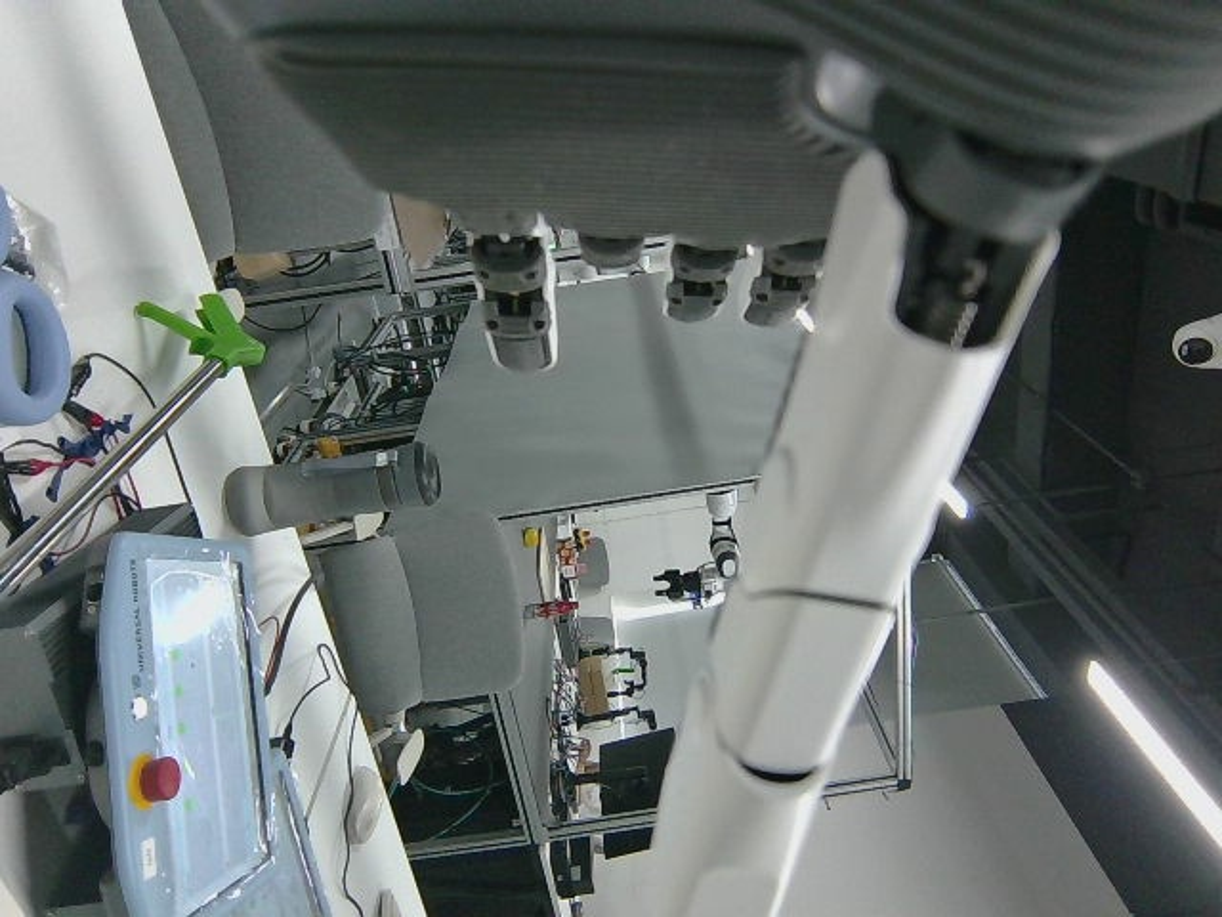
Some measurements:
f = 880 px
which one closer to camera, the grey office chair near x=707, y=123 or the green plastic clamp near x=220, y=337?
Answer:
the grey office chair
